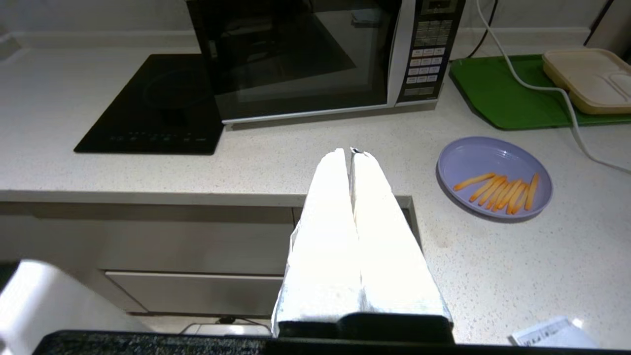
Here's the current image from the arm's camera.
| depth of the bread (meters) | no bread in this image |
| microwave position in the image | 315,54 |
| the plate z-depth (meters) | 0.599 |
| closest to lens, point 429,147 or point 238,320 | point 429,147 |
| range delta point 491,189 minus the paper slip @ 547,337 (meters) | 0.166 |
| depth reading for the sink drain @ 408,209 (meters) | sink drain not visible |
